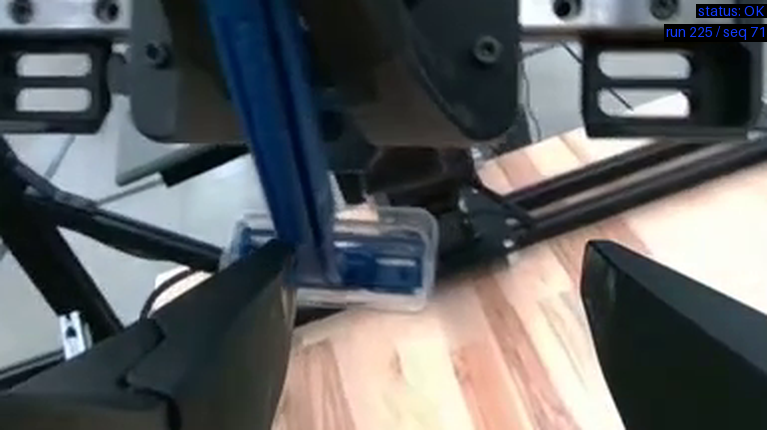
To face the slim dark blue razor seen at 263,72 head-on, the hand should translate 1.1 inches to the left and 1.4 inches up.
